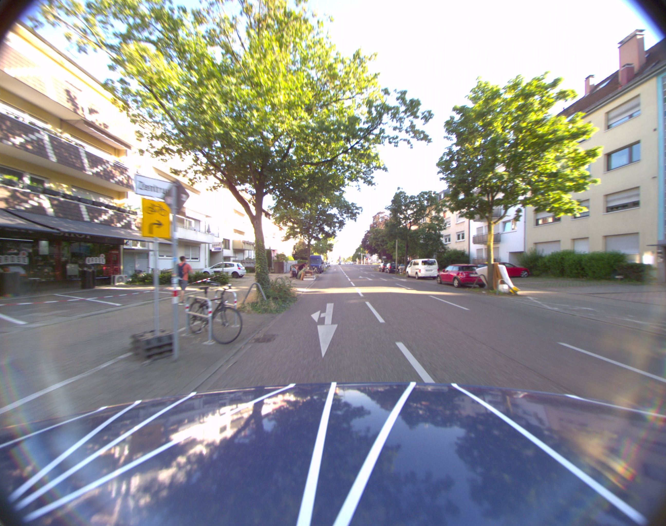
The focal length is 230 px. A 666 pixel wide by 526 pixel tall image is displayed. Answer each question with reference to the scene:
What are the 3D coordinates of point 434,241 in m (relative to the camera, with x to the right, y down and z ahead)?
(9.26, -2.21, 21.68)

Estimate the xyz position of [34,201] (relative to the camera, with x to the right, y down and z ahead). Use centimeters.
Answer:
(-1257, -268, 981)

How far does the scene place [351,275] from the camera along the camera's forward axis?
994 inches

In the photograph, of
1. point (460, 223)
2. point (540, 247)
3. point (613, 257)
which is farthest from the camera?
point (460, 223)

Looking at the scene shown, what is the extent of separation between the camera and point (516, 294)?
35.5ft

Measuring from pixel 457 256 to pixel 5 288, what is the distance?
37.2 m

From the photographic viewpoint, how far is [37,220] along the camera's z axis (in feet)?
30.7

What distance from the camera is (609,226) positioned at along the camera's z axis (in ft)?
50.7

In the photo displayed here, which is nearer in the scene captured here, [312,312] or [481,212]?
[312,312]

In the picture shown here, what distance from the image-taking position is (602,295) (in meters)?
10.8

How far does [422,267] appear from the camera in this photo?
20271 mm

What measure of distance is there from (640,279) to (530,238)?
920 cm

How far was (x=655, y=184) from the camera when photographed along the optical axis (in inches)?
520

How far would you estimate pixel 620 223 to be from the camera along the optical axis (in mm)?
14834

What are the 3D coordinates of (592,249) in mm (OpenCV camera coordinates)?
(18190, -1127, 16465)

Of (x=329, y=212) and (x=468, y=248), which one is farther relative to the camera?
(x=468, y=248)

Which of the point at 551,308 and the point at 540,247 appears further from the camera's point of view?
the point at 540,247

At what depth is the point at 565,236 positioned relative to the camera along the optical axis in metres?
18.5

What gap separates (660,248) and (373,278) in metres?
16.9

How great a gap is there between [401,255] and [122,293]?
41346mm

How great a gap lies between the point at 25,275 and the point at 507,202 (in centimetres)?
2276

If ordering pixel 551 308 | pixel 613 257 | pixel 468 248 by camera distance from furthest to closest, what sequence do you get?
pixel 468 248, pixel 613 257, pixel 551 308

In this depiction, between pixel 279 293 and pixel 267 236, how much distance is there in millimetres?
40841
